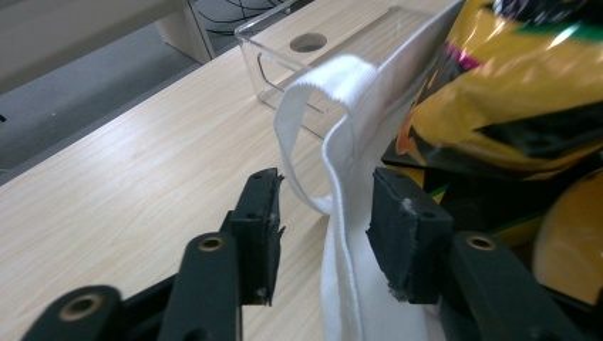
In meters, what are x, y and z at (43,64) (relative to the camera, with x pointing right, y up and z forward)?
(-0.969, 0.400, 1.152)

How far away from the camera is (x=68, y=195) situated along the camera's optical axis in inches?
11.76

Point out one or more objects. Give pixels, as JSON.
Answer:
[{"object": "white strap", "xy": [344, 77]}]

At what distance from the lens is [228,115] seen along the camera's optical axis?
33.8 cm

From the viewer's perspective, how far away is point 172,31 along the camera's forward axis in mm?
1714

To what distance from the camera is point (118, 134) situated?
347 mm

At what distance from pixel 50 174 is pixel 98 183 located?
7.0 centimetres

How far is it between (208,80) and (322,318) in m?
0.31

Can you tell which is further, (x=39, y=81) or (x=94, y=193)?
(x=39, y=81)

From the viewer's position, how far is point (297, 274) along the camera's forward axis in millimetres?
214

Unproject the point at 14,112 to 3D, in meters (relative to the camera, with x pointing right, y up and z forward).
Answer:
(-1.547, 0.314, 1.658)

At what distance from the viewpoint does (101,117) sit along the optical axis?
4.952 feet

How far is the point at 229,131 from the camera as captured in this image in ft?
1.05

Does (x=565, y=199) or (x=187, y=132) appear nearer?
(x=565, y=199)

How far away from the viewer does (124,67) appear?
1.80 meters

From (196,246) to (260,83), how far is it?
275 millimetres

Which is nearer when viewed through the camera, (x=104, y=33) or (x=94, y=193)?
(x=94, y=193)

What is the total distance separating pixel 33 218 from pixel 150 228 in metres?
0.13
